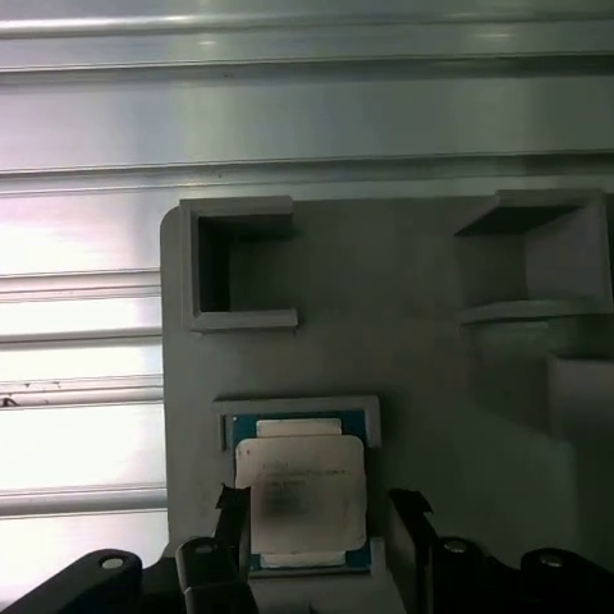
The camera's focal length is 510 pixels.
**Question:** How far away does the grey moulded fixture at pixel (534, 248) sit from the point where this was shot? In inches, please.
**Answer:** 7.1 inches.

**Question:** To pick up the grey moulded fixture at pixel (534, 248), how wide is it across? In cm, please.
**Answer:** 5.0 centimetres.

